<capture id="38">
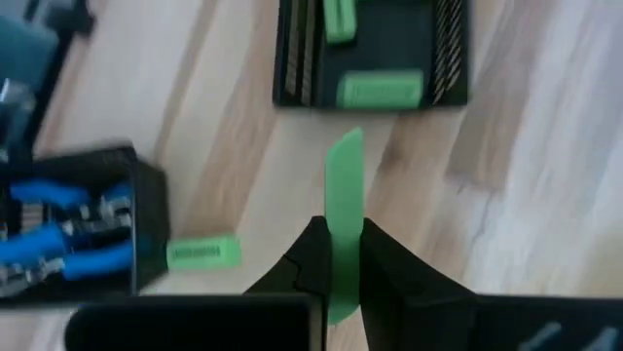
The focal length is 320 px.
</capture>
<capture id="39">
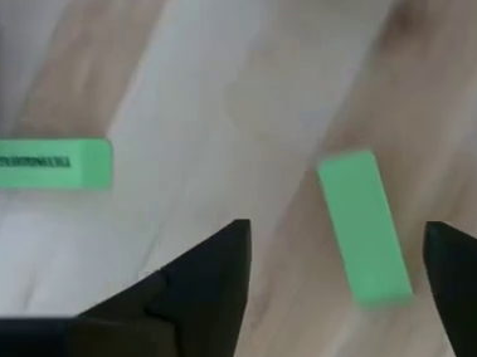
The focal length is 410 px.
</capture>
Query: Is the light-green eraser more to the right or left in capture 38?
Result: left
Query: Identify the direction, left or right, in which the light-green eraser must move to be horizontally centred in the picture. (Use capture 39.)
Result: left
